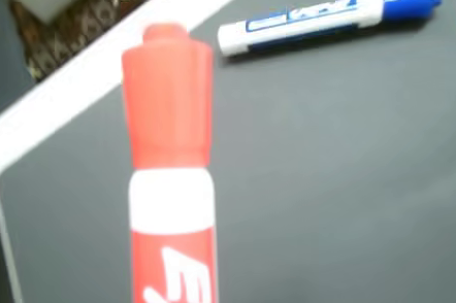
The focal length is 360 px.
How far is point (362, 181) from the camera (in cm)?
19.3
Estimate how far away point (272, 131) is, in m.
0.222
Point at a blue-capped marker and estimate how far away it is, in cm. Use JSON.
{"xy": [328, 7], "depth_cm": 21.0}
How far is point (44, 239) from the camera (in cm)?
29.1
